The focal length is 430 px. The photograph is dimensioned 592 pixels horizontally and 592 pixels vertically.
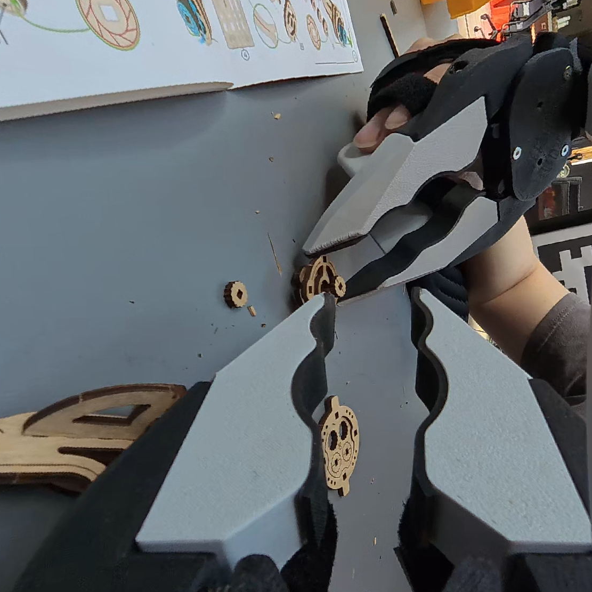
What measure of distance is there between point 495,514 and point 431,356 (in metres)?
0.042

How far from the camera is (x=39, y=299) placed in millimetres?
112

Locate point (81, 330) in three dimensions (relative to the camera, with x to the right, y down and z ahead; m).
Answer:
(-0.051, 0.009, 0.118)

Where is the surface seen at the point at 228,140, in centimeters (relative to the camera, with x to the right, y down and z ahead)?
(-2.2, -5.7, 17.3)

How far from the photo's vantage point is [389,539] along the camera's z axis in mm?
258

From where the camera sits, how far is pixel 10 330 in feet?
0.349

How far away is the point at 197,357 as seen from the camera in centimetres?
14.8

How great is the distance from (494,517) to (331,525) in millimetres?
162

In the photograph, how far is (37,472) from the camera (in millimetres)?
91

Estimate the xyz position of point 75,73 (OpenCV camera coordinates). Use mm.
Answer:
(-46, -49, 111)

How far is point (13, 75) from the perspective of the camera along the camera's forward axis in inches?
4.04

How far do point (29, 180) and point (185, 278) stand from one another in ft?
0.153

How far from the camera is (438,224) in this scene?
8.46 inches

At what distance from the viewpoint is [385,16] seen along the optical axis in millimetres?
342

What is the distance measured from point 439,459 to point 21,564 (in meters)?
0.093

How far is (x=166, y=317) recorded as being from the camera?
0.458ft
